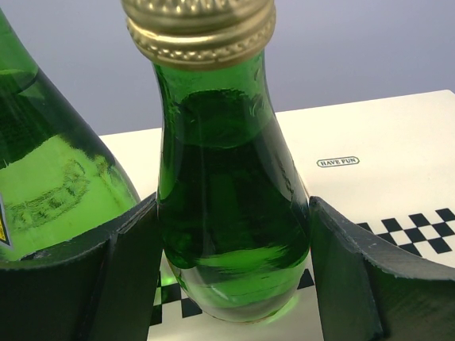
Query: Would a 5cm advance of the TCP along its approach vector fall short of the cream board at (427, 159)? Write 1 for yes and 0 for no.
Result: 1
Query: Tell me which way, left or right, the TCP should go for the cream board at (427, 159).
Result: Right
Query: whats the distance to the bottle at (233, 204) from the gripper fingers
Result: Around 46mm
